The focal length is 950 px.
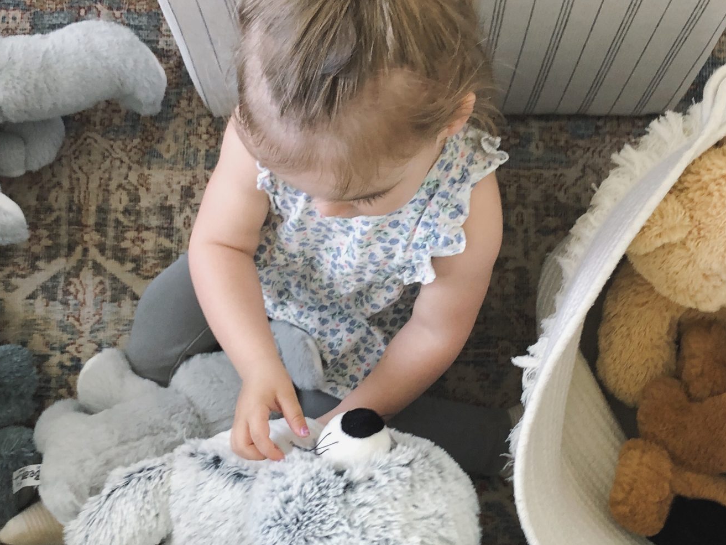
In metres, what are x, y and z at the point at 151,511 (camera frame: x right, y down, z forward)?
(-0.20, 0.22, 0.89)

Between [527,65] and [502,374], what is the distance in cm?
35

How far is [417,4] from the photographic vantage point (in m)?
0.62

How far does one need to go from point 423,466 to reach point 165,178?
0.55 m

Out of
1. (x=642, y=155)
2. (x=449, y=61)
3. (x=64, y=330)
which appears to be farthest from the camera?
(x=64, y=330)

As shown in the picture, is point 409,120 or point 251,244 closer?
point 409,120

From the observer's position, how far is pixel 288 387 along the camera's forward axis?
883 mm

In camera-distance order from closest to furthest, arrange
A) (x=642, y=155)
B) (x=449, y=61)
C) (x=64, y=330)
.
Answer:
1. (x=449, y=61)
2. (x=642, y=155)
3. (x=64, y=330)

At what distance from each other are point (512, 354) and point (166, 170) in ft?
1.52

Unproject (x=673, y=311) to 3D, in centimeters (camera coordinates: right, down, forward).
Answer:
(31, 4, 95)

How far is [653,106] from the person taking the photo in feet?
3.66

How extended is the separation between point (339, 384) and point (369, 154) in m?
0.41

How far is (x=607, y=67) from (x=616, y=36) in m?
0.07

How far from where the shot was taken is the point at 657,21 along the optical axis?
0.90 metres

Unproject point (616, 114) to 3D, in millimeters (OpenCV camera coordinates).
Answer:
(307, -190, 1147)

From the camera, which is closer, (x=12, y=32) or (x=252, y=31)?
(x=252, y=31)

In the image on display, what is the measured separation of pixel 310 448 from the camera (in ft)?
2.70

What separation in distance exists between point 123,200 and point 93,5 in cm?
25

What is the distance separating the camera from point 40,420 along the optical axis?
105 centimetres

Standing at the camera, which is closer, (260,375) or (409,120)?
(409,120)

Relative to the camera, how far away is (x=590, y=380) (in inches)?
37.7

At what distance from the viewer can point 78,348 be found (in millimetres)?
1111

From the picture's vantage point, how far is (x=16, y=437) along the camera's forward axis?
3.38 feet
